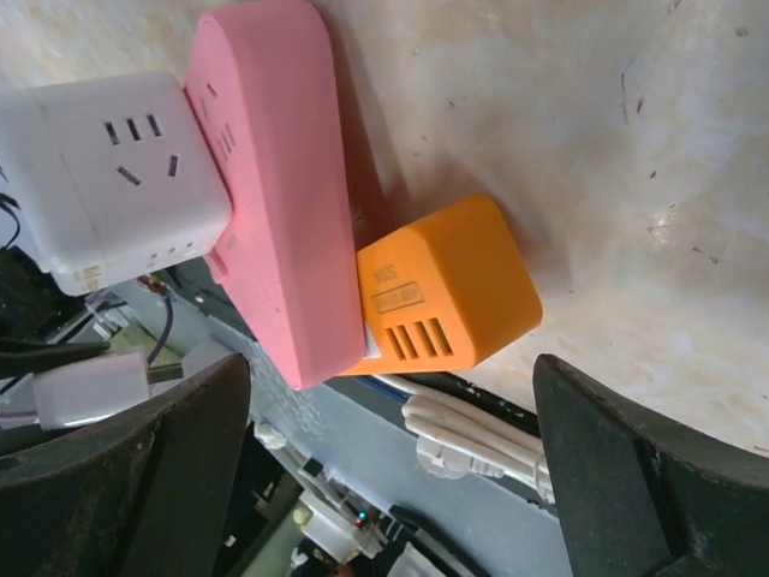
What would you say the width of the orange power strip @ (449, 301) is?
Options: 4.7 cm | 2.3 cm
4.7 cm

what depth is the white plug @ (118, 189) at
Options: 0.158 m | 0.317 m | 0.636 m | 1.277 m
0.158 m

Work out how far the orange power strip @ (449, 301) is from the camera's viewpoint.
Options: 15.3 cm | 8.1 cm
15.3 cm

